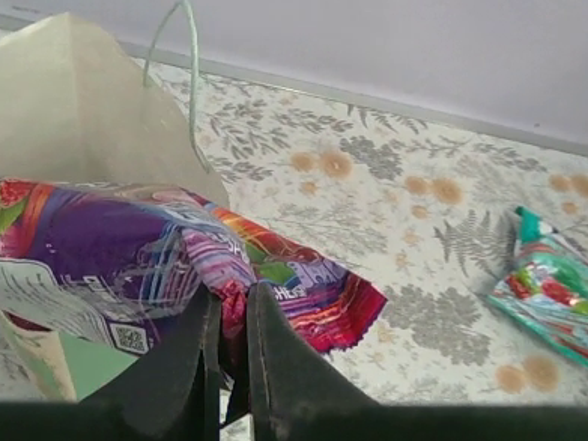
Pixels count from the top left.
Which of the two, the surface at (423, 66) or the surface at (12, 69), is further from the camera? Probably the surface at (423, 66).
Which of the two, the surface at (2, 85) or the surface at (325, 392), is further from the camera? Probably the surface at (2, 85).
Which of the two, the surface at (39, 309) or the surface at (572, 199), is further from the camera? Probably the surface at (572, 199).
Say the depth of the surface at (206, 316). The camera is 0.115 m from the surface at (206, 316).
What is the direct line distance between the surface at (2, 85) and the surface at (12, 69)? Estimated: 0.014 m.
